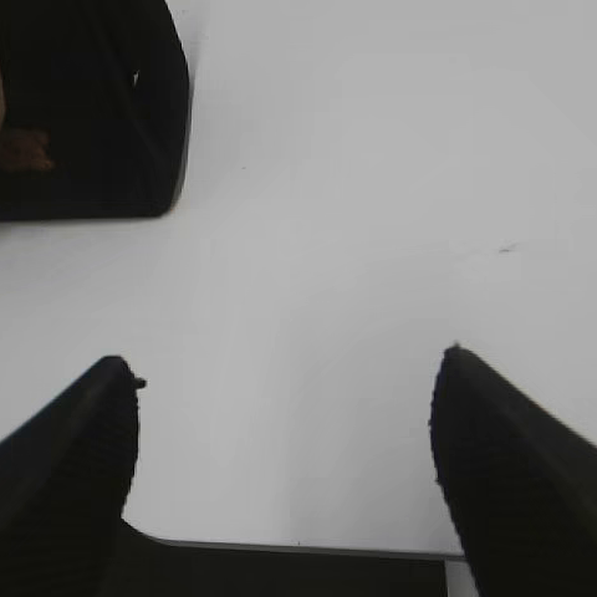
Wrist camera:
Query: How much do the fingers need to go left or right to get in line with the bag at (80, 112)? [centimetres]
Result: left: 11.8
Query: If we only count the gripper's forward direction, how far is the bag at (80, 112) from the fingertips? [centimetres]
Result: 27.6
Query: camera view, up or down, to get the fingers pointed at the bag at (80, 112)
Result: up
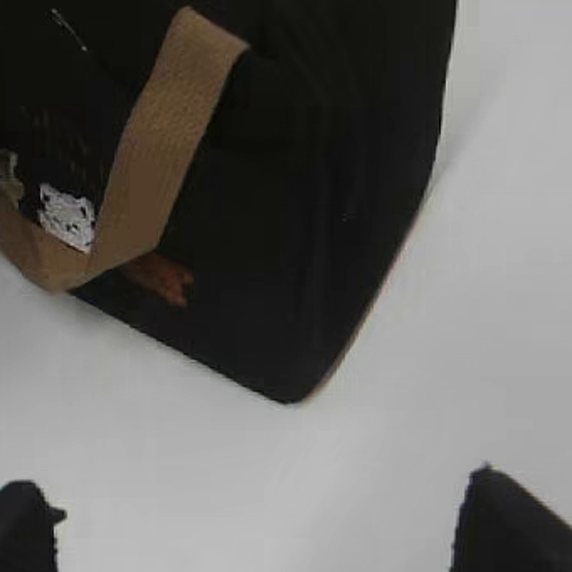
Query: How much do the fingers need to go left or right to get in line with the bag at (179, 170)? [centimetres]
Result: left: 2.6
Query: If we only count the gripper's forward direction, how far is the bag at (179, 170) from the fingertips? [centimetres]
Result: 21.1
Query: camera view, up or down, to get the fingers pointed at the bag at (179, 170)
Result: up
